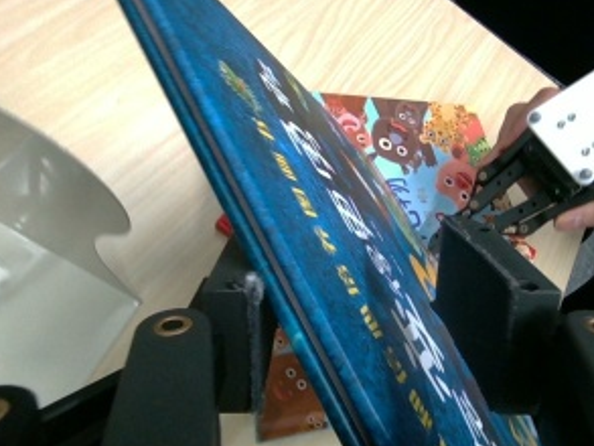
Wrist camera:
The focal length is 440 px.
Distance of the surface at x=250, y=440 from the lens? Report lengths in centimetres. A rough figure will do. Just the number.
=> 29
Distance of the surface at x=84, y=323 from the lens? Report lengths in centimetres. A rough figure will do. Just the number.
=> 29
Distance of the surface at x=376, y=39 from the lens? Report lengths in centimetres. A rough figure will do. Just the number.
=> 49
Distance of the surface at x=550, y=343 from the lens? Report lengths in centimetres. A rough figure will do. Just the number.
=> 7
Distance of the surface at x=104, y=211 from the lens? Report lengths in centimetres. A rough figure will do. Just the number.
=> 19
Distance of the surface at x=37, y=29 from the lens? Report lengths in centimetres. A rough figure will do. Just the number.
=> 37
